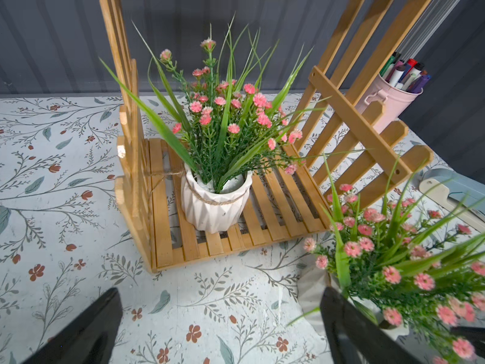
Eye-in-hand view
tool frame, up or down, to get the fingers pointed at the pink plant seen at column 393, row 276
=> Down
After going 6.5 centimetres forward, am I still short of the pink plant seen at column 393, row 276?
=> No
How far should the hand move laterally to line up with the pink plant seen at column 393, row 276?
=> Right: 13.1 centimetres
